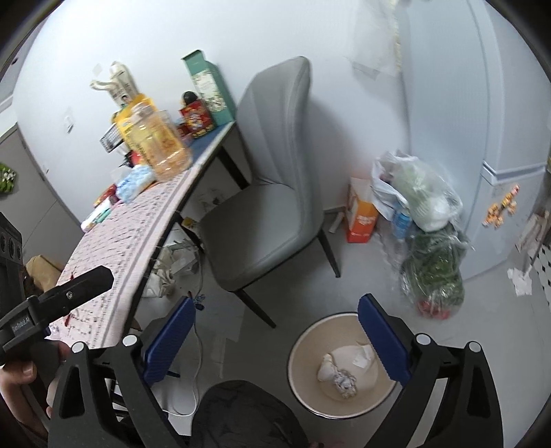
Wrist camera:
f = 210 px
<question>Depth reading at the orange carton at pixel 359,214 (cm)? Digits only.</question>
<answer>89</answer>
<question>is the point at 354,334 behind the point at 123,254 depth-wise</question>
<answer>yep</answer>
<question>For the point at 199,272 and the point at 301,189, whose distance to the camera is larger?</question>
<answer>point at 199,272</answer>
<question>From the camera's point of view, which is nearer: the point at 263,355 or the point at 205,74?</question>
<answer>point at 205,74</answer>
